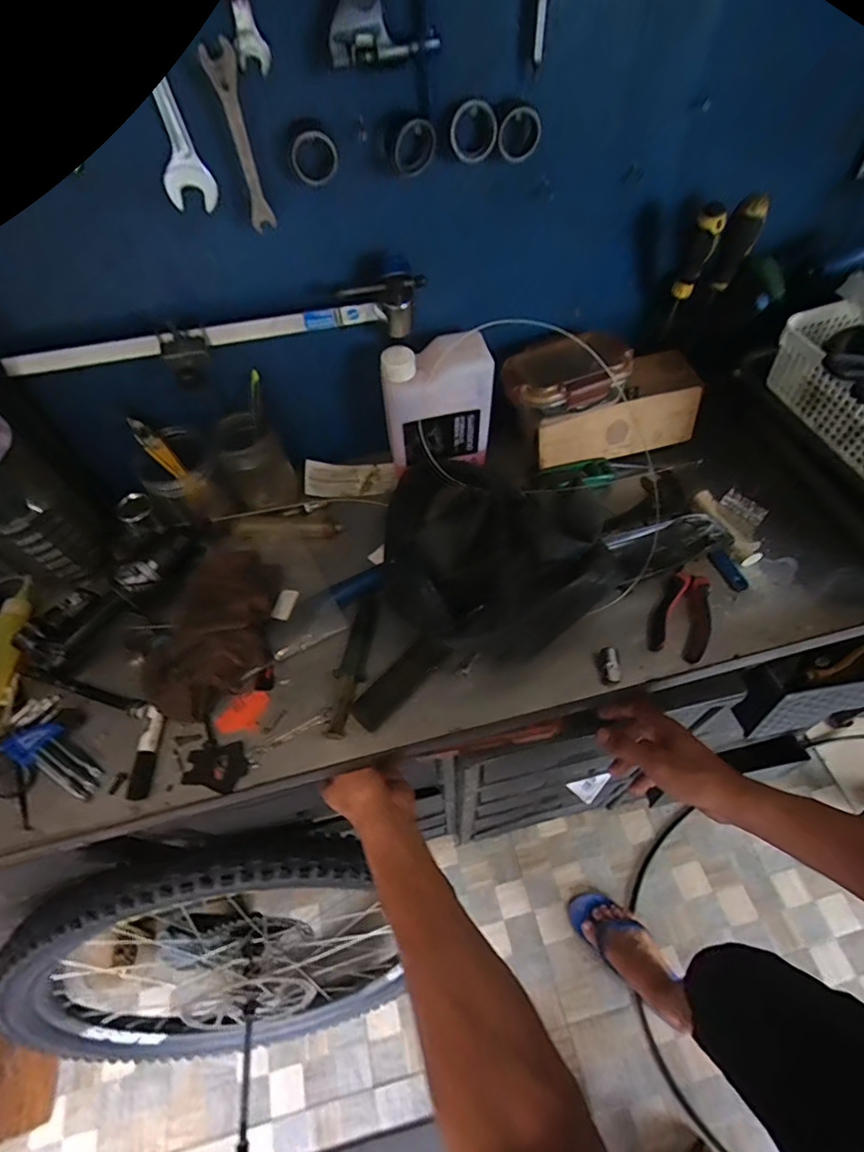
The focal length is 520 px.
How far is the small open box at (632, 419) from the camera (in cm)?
68.0
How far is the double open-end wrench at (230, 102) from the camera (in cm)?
41.5
